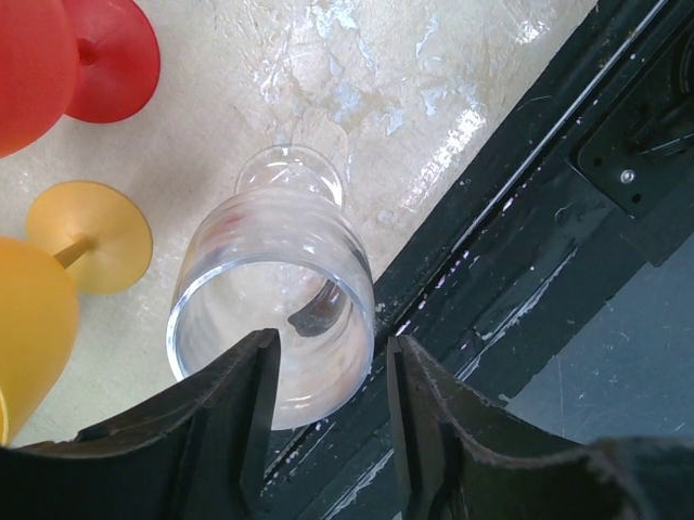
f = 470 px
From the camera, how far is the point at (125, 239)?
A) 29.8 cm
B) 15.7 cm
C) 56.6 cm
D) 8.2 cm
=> A
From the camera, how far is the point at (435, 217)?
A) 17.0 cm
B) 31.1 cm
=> B
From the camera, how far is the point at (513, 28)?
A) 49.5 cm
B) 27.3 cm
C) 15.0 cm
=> B
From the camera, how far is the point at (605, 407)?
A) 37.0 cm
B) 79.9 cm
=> A
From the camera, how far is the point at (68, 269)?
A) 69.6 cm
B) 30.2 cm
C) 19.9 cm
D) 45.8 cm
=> B
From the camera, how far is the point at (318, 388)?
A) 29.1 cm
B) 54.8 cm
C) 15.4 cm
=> C
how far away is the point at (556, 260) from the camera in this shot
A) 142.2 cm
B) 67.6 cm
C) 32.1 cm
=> C
